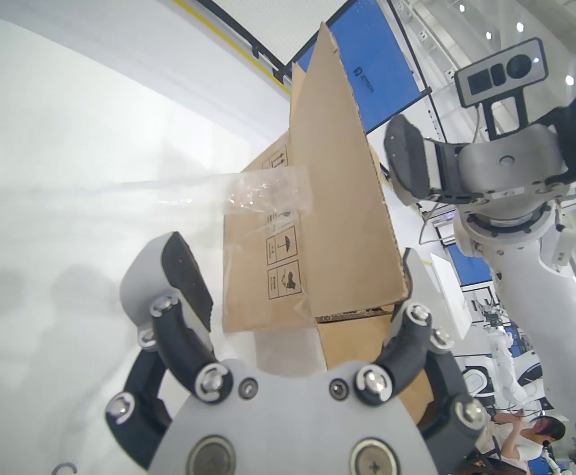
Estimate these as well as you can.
depth at the spot at pixel (x=107, y=93): 0.275 m
the spot at pixel (x=394, y=89) depth estimate: 2.479 m
real distance the spot at pixel (x=261, y=265) to the spot at pixel (x=394, y=89): 3.117 m
the spot at pixel (x=121, y=169) depth (from camera): 0.263 m
closer: the spot at pixel (x=78, y=92) or the spot at pixel (x=277, y=64): the spot at pixel (x=78, y=92)
front-most of the spot at pixel (x=404, y=224), the spot at pixel (x=261, y=265): the spot at pixel (x=261, y=265)
